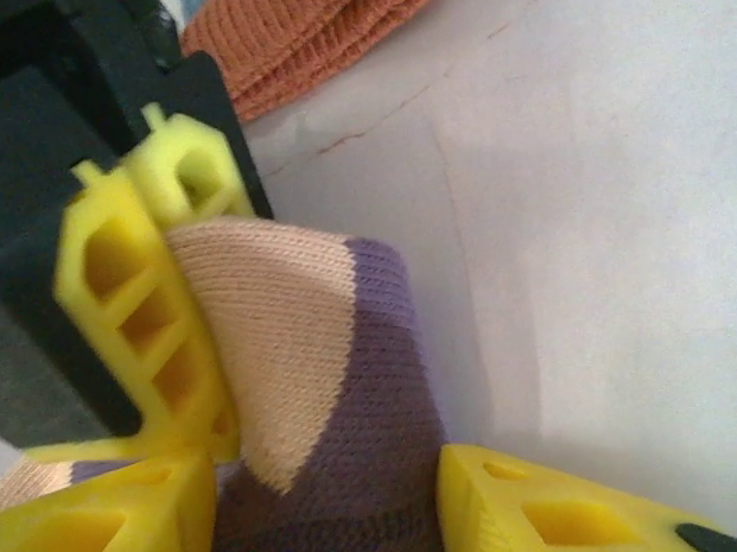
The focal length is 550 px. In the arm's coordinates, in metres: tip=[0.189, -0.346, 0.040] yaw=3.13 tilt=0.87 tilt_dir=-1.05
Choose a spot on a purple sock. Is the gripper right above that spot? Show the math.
Purple sock: pixel (346, 396)
Where the gripper would land: (327, 473)
Gap right in the picture ≈ 0.008 m
Gap up in the picture ≈ 0.012 m
Picture right, in the arm's axes = (cos(yaw), sin(yaw)) = (cos(3.13), sin(3.13)) = (-1.000, 0.012)
Picture up, in the arm's axes = (-sin(yaw), cos(yaw)) = (-0.012, -1.000)
Move = gap right × picture right + gap up × picture up = 0.008 × (-1.000, 0.012) + 0.012 × (-0.012, -1.000) = (-0.008, -0.012) m
New position = tip + move = (0.189, -0.346) + (-0.008, -0.012) = (0.181, -0.358) m
Length of the move = √((-0.008)² + (-0.012)²) = 0.014 m
Lined up (within 0.02 m)? 0.014 < 0.02, so yes
